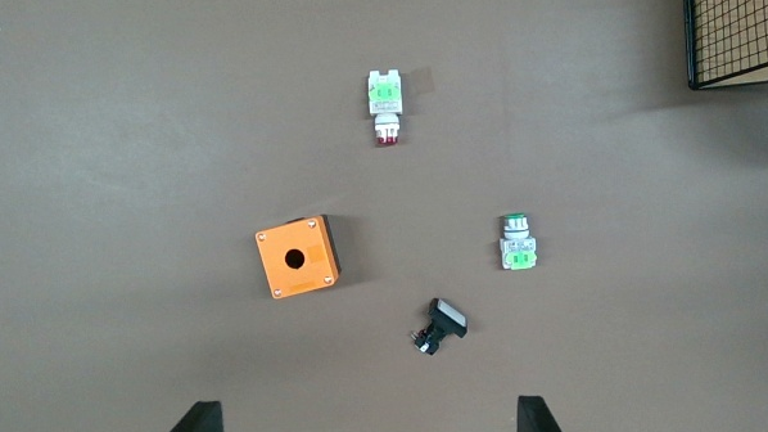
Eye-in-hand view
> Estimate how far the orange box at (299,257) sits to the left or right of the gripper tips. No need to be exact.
11 cm to the left
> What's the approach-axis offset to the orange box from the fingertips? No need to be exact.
approx. 38 cm
